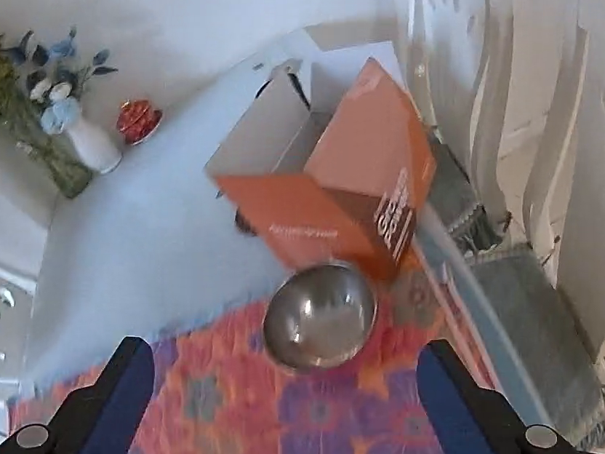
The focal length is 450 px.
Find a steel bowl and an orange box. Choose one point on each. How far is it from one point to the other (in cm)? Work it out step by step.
Steel bowl: at (318, 322), depth ≈ 41.6 cm
Orange box: at (326, 177), depth ≈ 36.1 cm
Difference across the image ≈ 13.0 cm
Depth difference = 41.6 - 36.1 = 5.5 cm
Distance = sqrt(difference across the image^2 + depth difference^2) = sqrt(13.0^2 + 5.5^2) = 14.1 cm
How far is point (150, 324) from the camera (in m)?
0.57
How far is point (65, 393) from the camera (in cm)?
56.8
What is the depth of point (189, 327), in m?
0.53
